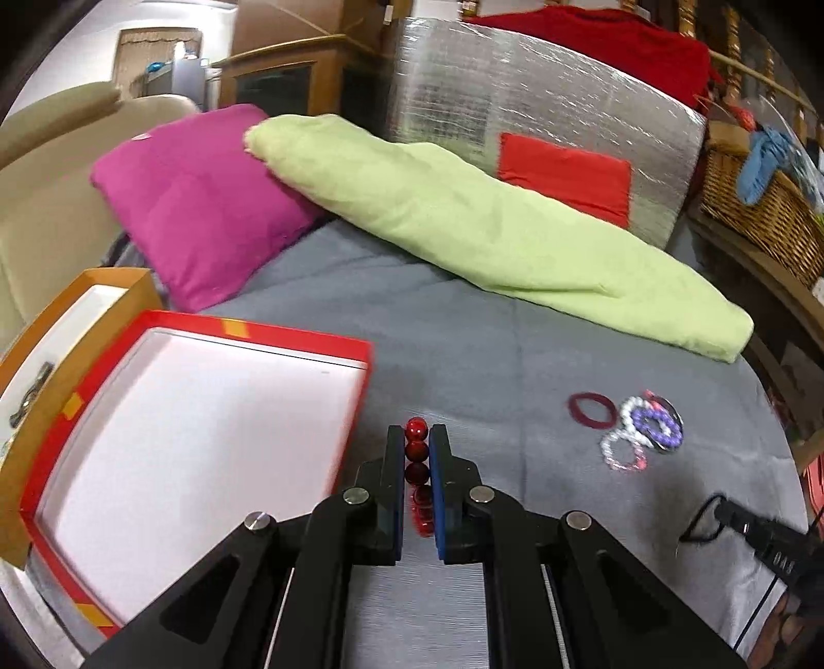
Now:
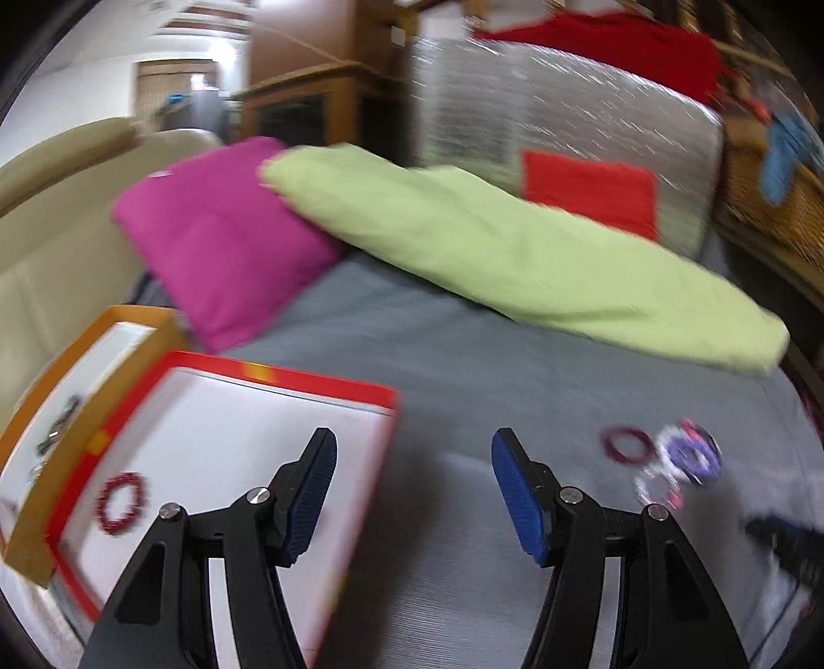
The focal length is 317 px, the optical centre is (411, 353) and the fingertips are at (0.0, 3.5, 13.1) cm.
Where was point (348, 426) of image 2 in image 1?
[322, 379]
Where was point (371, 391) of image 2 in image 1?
[345, 346]
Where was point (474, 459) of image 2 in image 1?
[441, 413]
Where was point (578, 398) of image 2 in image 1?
[543, 365]
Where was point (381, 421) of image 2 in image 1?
[354, 373]
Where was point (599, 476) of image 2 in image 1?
[564, 437]
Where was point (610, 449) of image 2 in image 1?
[575, 412]
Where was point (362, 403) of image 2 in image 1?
[336, 357]
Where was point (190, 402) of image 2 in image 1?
[165, 361]
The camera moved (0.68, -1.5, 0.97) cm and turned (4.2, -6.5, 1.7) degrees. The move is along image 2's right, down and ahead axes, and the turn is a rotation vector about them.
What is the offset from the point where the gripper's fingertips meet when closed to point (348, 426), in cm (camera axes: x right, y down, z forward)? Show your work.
Same point in image 1: (322, 379)
Lens distortion: too large to triangulate
Depth by eye ≈ 22.9 cm
Right of the camera ≈ -4.7 cm
Down from the camera ≈ 5.5 cm
Offset = (right, down, depth) - fingertips = (-4.7, 5.5, 22.9) - (0.0, 3.5, 13.1) = (-4.7, 2.0, 9.8) cm
Between the fingers? no
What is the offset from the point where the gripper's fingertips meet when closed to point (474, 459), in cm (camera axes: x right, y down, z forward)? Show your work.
Same point in image 1: (441, 413)
Lens distortion: too large to triangulate
Depth by eye ≈ 22.3 cm
Right of the camera ≈ 4.6 cm
Down from the camera ≈ 7.9 cm
Offset = (right, down, depth) - fingertips = (4.6, 7.9, 22.3) - (0.0, 3.5, 13.1) = (4.6, 4.4, 9.2) cm
Between the fingers? no
